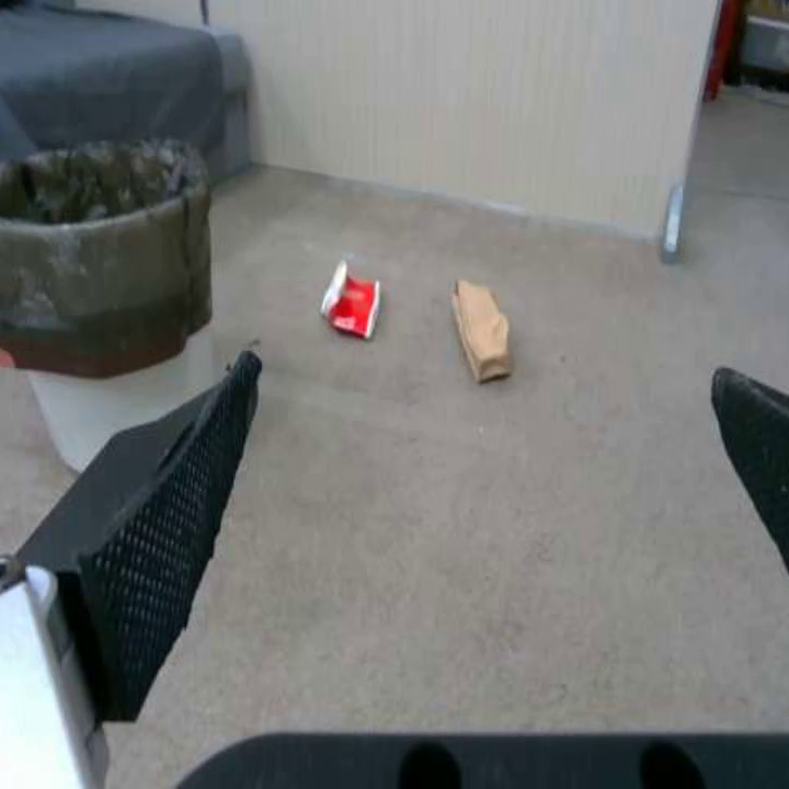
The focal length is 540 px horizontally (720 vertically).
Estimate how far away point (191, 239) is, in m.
0.629
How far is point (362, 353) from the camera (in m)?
0.934
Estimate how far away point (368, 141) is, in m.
1.541
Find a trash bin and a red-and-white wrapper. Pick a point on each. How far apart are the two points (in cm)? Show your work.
Trash bin: pixel (82, 239), depth ≈ 53.3 cm
Red-and-white wrapper: pixel (349, 302), depth ≈ 100.6 cm
Gap across the image ≈ 18.2 cm
Depth gap = 100.6 - 53.3 = 47.3 cm
Total distance = sqrt(gap across the image^2 + depth gap^2) = sqrt(18.2^2 + 47.3^2) = 50.7 cm
